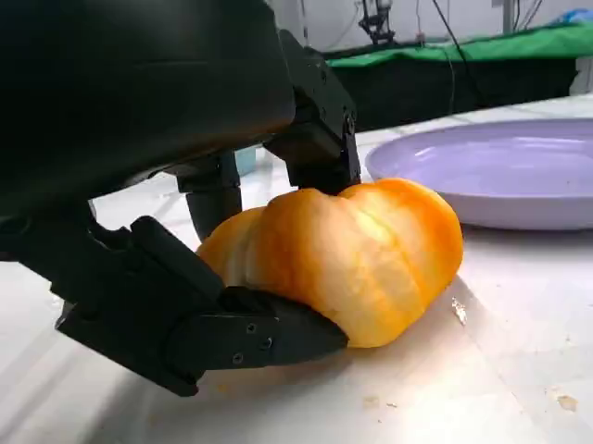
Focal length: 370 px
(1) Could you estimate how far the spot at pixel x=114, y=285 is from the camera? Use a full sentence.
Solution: The spot at pixel x=114, y=285 sits 7.9 cm from the camera.
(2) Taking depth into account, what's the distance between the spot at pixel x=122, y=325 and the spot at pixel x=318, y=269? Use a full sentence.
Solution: The distance separating the spot at pixel x=122, y=325 and the spot at pixel x=318, y=269 is roughly 5.3 cm.
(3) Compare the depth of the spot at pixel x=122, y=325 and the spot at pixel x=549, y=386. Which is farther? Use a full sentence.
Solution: Given the spot at pixel x=122, y=325 and the spot at pixel x=549, y=386, the farther one from the lens is the spot at pixel x=549, y=386.
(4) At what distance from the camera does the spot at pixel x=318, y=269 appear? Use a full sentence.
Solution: Relative to the camera, the spot at pixel x=318, y=269 sits at a depth of 10.7 cm.
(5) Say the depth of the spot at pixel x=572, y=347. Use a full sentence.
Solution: Looking through the camera, the spot at pixel x=572, y=347 is about 11.6 cm away.
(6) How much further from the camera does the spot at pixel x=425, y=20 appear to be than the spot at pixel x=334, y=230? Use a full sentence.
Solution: The depth of the spot at pixel x=425, y=20 exceeds that of the spot at pixel x=334, y=230 by 162.6 cm.
